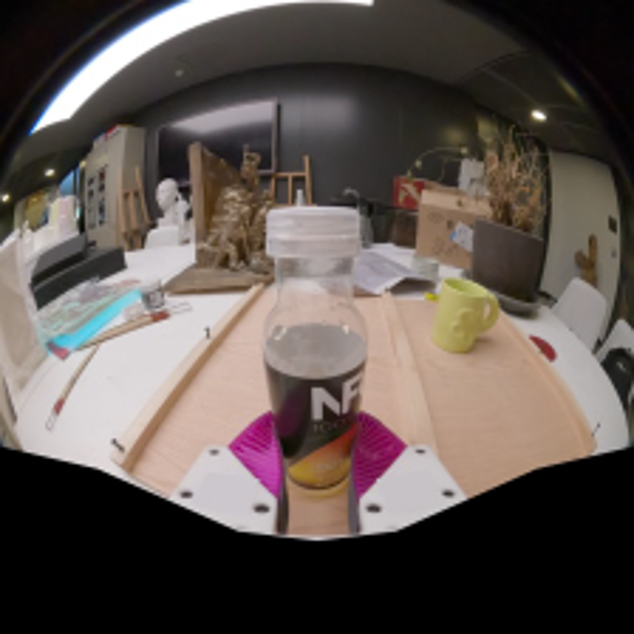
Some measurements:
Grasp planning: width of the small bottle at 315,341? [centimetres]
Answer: About 4.0 cm.
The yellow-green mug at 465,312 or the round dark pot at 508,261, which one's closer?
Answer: The yellow-green mug.
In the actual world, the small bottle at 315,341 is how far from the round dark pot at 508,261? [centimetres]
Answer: About 59.2 cm.
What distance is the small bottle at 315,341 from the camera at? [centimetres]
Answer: About 8.9 cm.
